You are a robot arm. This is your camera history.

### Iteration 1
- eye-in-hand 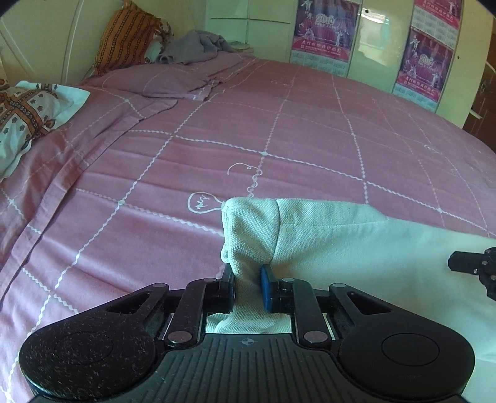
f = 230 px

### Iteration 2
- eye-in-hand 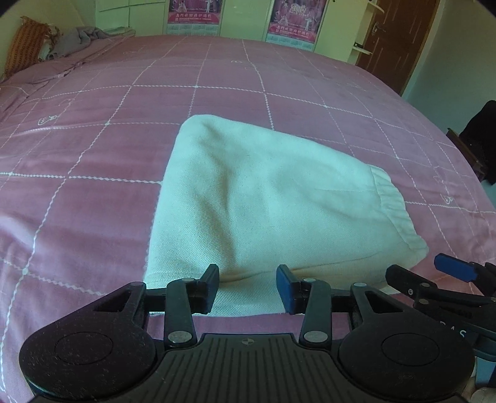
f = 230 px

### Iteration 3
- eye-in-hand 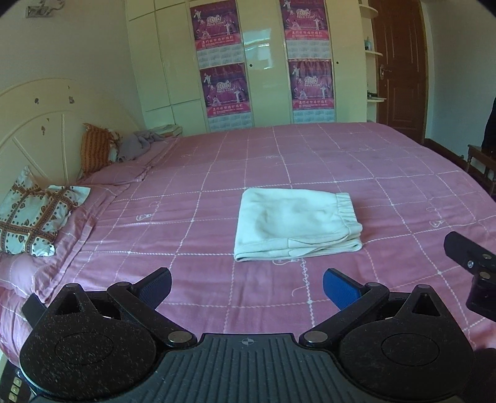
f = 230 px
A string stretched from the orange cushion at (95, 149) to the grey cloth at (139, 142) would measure 308 millimetres.
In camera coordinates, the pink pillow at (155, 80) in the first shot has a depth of 457 millimetres.
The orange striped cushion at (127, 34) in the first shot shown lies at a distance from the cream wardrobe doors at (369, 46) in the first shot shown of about 1402 millimetres.
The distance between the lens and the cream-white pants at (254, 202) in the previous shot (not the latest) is 231 millimetres.
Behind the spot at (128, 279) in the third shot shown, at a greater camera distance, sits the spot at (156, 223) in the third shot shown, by 196 millimetres.
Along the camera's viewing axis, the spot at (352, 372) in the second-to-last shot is 45 millimetres out.
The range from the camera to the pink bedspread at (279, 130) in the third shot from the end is 371 millimetres.
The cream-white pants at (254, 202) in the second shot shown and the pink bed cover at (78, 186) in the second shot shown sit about 225 millimetres from each other.
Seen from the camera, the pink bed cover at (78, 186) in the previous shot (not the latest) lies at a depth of 236 millimetres.
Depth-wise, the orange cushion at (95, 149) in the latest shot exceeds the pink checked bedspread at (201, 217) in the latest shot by 378 millimetres.
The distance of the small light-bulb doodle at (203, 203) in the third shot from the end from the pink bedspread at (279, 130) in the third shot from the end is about 200 millimetres.
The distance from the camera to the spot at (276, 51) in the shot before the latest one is 875 millimetres.
